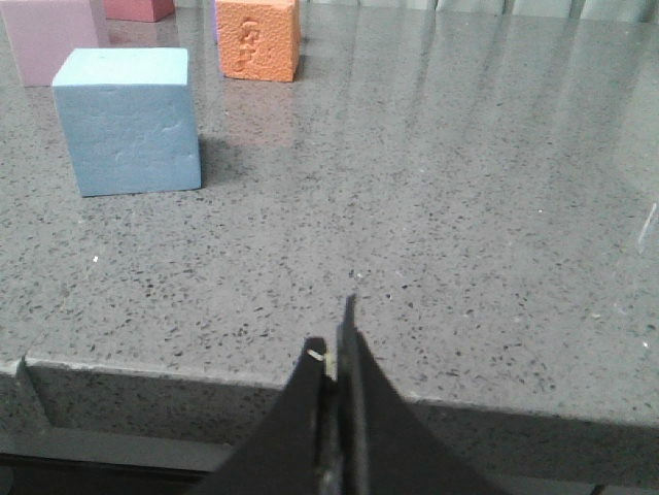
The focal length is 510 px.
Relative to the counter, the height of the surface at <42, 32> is 1.6 inches.
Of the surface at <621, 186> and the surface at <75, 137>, the surface at <621, 186> is lower.
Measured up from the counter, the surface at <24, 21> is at 1.9 inches.
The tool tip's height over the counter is 1.8 inches.
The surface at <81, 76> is 2.3 inches above the counter.
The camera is 5.5 inches above the counter.
